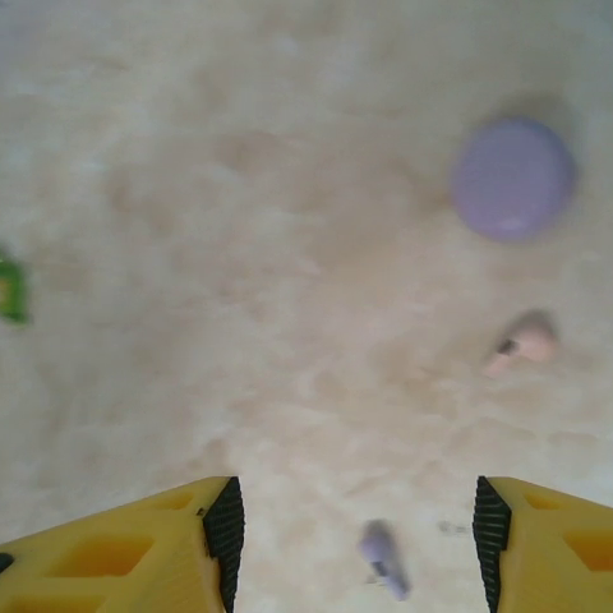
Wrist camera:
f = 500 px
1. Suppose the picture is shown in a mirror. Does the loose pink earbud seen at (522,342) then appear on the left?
yes
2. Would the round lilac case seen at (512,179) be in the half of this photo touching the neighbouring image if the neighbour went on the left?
no
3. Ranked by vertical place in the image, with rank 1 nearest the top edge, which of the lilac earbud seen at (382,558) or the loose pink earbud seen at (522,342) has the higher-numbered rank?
the lilac earbud
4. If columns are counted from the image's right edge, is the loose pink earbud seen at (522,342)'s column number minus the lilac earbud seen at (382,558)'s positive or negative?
negative
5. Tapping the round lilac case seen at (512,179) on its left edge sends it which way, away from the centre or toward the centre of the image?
away from the centre
